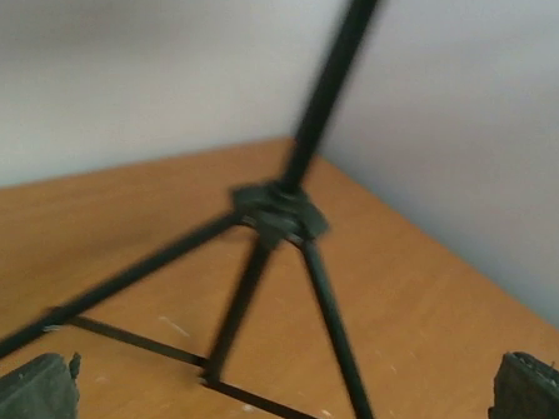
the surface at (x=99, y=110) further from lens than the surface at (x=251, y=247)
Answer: yes
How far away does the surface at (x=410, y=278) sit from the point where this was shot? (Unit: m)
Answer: 0.690 m
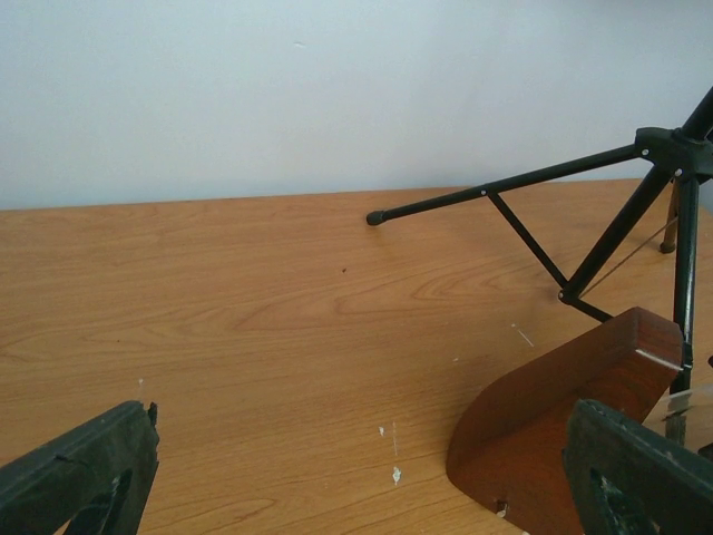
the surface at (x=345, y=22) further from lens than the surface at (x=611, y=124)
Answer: no
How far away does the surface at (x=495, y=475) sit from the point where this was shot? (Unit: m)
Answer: 0.323 m
